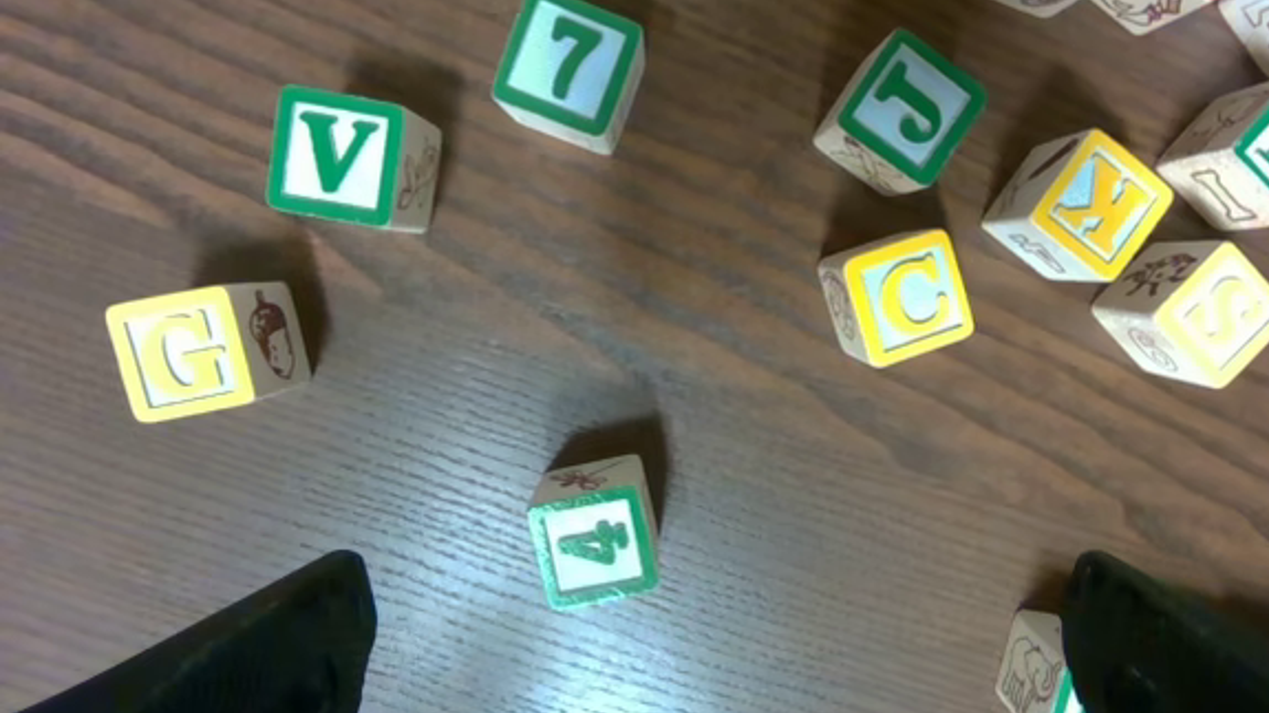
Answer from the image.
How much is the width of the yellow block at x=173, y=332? 3.1 centimeters
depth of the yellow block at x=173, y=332 17.6 centimeters
